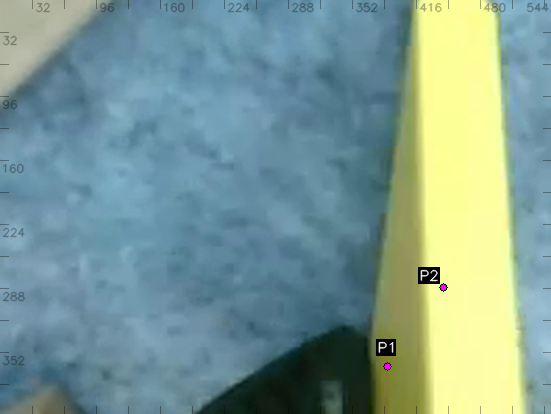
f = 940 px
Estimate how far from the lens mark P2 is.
84 mm
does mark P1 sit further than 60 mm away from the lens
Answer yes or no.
yes
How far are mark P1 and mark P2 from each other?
19 mm
